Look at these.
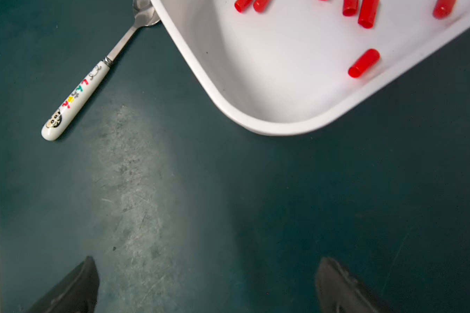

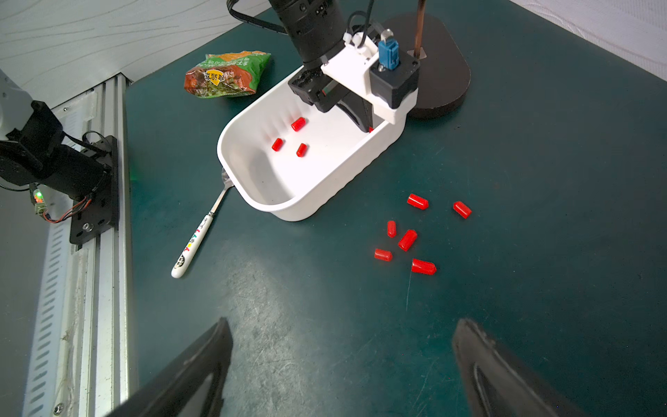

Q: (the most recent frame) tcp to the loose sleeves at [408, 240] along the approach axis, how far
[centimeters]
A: 16.4 cm
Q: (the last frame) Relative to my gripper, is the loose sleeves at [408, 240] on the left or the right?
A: right
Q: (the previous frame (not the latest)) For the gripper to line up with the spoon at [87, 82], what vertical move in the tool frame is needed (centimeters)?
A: up: 3.7 cm
